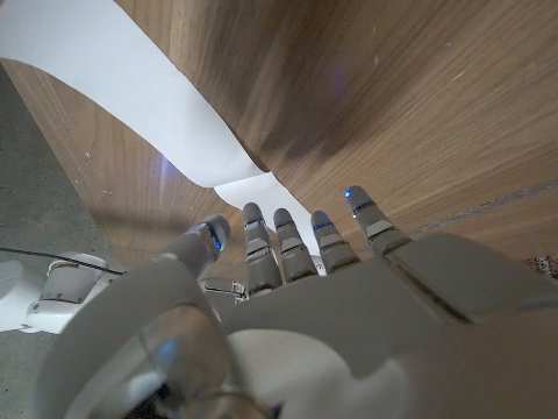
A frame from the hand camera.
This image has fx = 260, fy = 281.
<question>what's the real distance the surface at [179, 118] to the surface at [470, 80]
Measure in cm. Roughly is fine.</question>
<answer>21</answer>
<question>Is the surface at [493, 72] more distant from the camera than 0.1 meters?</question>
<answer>yes</answer>
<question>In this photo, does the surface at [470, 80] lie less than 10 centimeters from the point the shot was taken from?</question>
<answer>no</answer>
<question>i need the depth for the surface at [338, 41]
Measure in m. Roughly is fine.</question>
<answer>0.16</answer>
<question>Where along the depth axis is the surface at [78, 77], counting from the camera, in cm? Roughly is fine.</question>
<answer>17</answer>
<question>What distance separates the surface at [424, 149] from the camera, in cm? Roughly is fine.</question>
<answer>25</answer>
